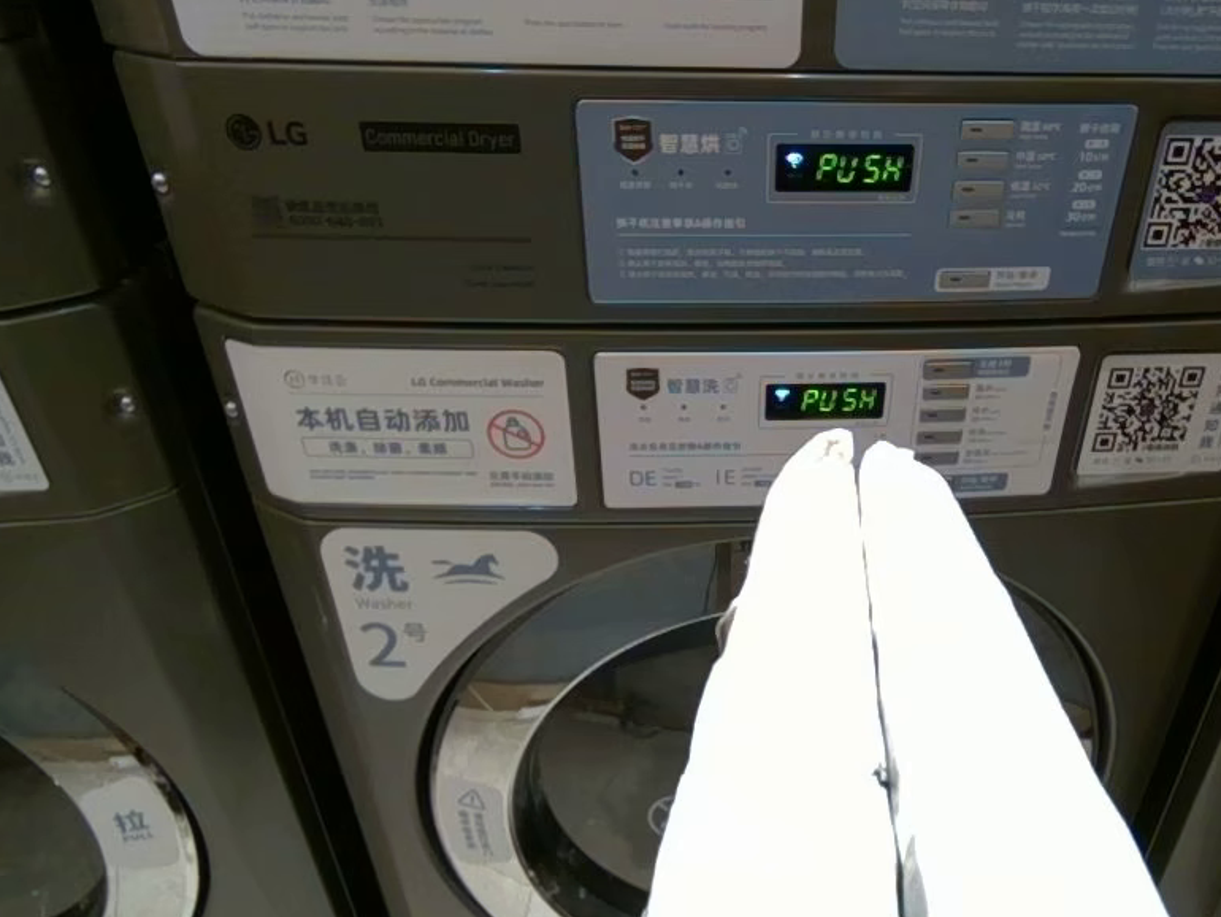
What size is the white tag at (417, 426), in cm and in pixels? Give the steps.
Actual size ≈ 18.7 cm
Opposite edges: (247, 421), (570, 431)
Apparent size = sqrt((570 - 247)^2 + (431 - 421)^2) = 323 px
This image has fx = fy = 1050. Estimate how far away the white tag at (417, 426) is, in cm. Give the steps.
Distance from the camera = focal length * actual size / apparent size = 1050 * 18.7 / 323 = 60.8 cm
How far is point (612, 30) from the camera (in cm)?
47.7
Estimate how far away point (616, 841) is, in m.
0.86
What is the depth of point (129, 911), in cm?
84.7
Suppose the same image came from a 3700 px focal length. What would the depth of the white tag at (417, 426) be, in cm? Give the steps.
Distance from the camera = focal length * actual size / apparent size = 3700 * 18.7 / 323 = 214.2 cm
